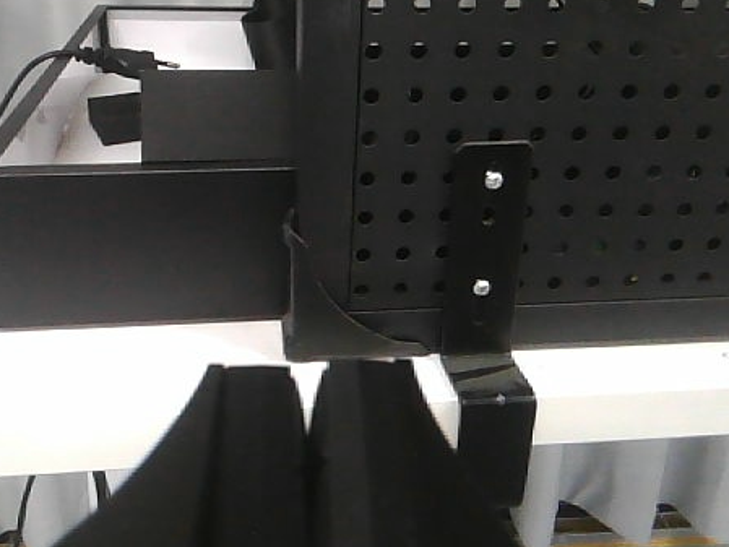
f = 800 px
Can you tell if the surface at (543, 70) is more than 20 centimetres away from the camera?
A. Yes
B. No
A
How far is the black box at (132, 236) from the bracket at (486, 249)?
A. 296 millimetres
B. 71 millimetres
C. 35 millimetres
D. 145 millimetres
D
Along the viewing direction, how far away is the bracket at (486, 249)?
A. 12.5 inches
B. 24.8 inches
A
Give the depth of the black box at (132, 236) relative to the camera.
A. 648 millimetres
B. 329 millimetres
B
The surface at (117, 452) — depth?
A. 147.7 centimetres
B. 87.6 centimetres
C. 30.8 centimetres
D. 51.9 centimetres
C
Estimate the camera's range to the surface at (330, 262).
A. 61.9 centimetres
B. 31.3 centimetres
B
